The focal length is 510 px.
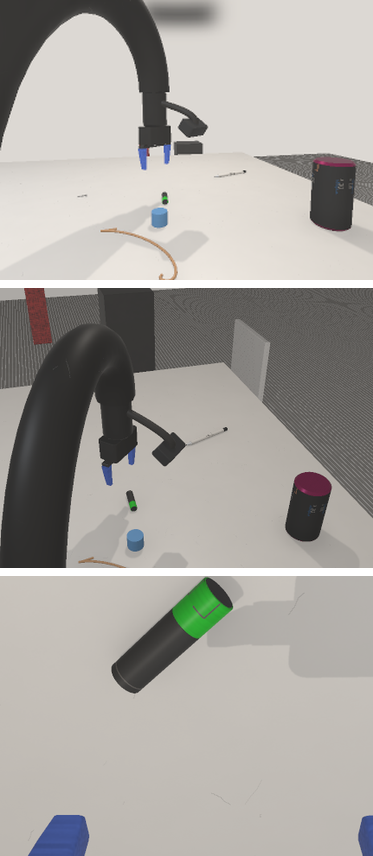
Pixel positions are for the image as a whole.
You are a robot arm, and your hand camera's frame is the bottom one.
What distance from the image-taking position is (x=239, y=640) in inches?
7.55

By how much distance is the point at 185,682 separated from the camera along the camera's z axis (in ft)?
0.670

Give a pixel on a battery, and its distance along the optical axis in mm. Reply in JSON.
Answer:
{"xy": [172, 635], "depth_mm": 176}

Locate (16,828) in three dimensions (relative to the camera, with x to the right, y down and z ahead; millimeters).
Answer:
(-86, 57, 262)

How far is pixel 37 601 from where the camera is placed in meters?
0.186

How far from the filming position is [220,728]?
21.8cm

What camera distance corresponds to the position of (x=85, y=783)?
0.790 ft

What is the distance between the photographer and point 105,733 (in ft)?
0.729

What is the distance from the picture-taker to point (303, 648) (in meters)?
0.192

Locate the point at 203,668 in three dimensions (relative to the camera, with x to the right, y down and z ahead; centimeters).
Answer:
(0.7, -1.9, 20.0)

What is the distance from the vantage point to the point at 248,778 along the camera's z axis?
0.771 ft
